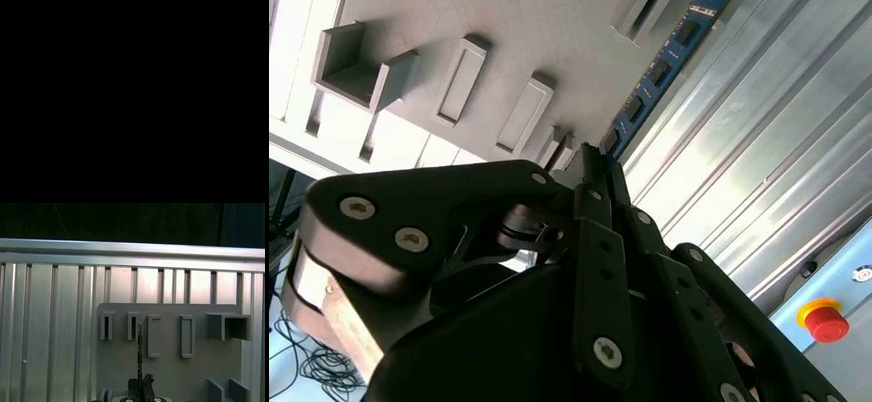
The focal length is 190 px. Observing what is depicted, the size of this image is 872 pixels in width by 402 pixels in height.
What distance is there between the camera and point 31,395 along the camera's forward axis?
0.868 ft

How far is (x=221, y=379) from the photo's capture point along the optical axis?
0.268 meters

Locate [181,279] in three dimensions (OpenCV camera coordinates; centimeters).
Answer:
(7.1, -3.4, 28.0)

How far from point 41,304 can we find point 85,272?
0.080m

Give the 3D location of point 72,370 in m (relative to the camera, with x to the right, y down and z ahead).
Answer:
(-0.087, 0.099, 0.268)

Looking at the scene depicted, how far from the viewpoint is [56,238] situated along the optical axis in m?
1.058

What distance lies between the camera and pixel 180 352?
26.7 centimetres

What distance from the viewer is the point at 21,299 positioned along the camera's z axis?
10.60 inches

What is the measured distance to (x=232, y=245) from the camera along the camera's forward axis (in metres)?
1.104

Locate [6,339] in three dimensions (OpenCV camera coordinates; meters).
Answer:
(-0.185, 0.054, 0.266)

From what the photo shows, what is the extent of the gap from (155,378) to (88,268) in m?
0.186

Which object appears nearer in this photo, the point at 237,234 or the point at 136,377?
the point at 136,377

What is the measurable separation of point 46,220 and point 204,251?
105.6 centimetres

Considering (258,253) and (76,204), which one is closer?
(258,253)

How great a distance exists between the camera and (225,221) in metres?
1.115

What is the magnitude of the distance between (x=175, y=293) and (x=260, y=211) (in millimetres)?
1218

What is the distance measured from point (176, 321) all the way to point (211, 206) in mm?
1100

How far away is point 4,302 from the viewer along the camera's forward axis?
26.8cm

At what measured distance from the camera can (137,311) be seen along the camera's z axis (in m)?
0.266

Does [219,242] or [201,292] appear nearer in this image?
[201,292]

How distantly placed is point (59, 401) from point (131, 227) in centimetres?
100.1
